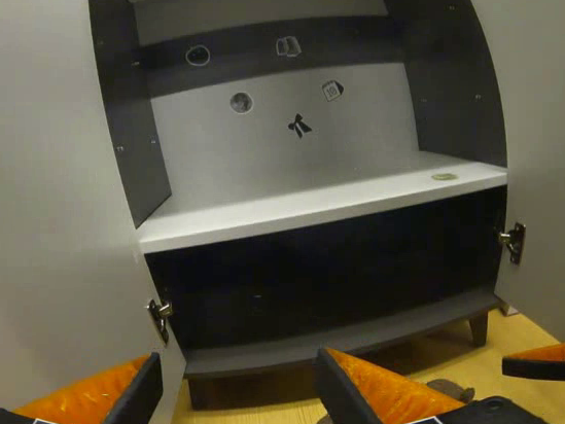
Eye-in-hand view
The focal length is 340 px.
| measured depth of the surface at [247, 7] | 18 in. |
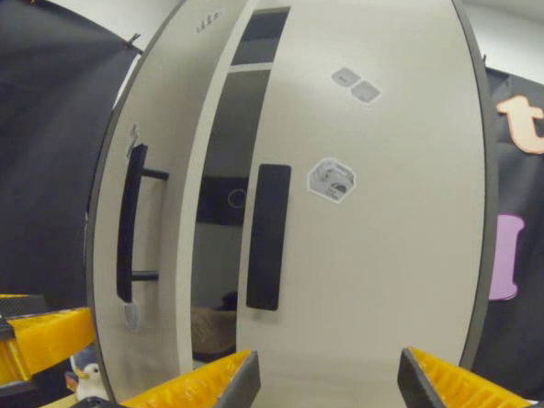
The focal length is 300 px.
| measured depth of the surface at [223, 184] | 26 in. |
